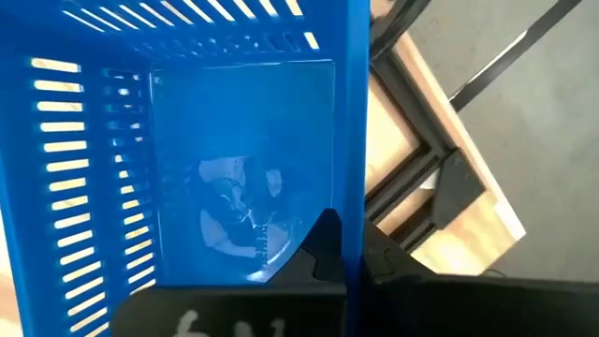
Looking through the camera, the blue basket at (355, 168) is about 0.07 m away.
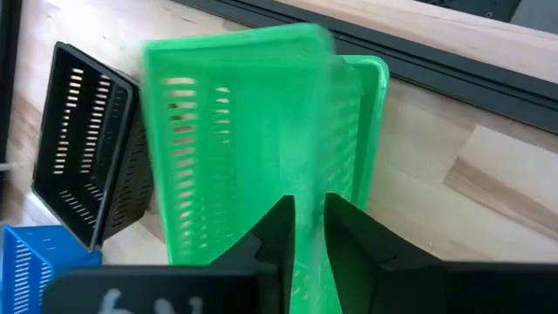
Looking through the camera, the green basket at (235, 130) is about 0.20 m away.
